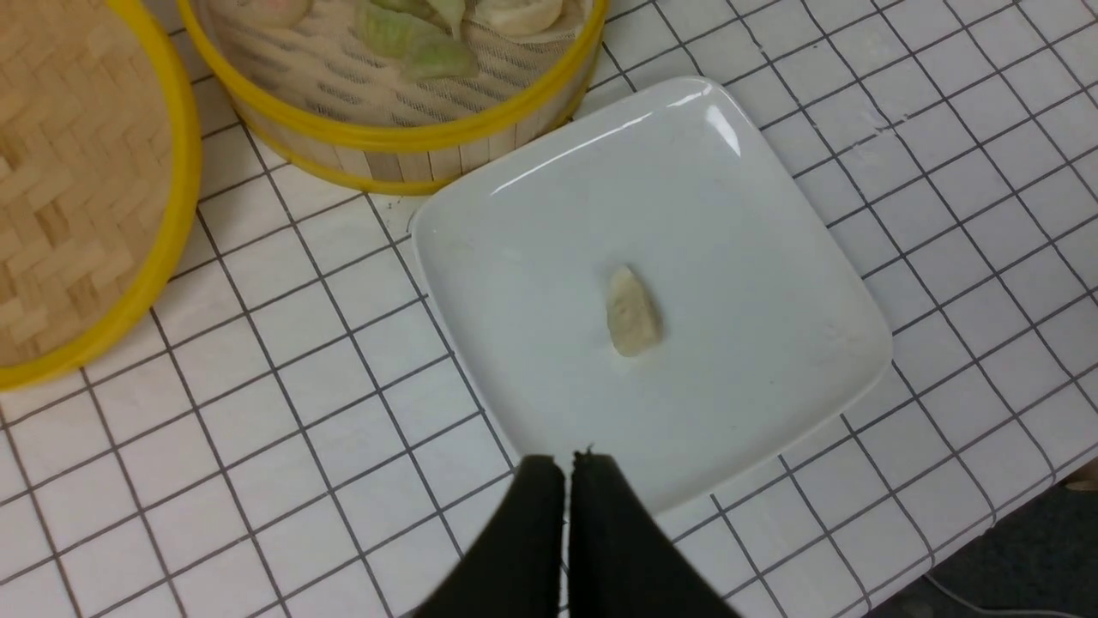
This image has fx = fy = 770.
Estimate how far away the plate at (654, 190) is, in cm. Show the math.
True size: about 23.6 cm
Opposite edges: (557, 130), (743, 471)
Apparent size = sqrt((743 - 557)^2 + (471 - 130)^2) = 388 px
Depth = focal length * true size / apparent size = 770 * 23.6 / 388 = 46.8 cm
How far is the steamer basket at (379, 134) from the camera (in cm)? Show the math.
True size: about 20.6 cm
Opposite edges: (231, 97), (582, 97)
Apparent size = 582 - 231 = 351 px
Depth = focal length * true size / apparent size = 770 * 20.6 / 351 = 45.2 cm
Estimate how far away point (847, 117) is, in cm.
52.8
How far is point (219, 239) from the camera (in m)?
0.474
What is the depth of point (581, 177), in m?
0.494
